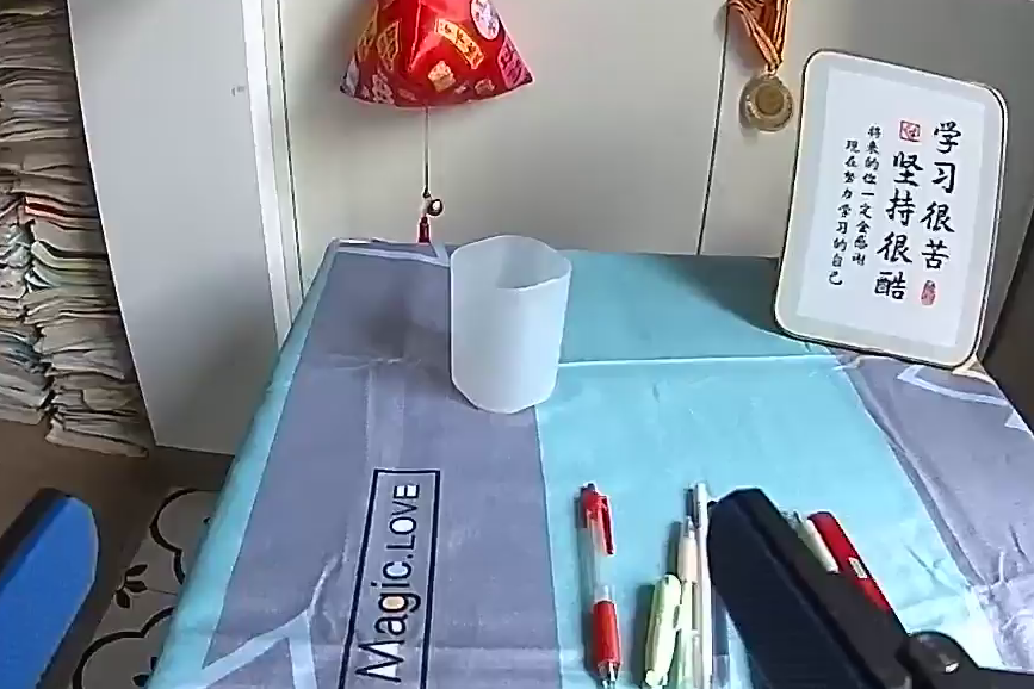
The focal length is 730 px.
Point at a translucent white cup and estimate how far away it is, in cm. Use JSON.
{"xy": [509, 335], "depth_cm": 44.1}
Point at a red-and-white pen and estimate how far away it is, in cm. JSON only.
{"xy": [596, 587], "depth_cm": 34.4}
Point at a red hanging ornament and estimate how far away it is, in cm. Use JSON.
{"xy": [432, 25], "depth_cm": 66.0}
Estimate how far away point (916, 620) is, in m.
0.292
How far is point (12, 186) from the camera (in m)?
0.996
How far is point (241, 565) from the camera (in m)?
0.356
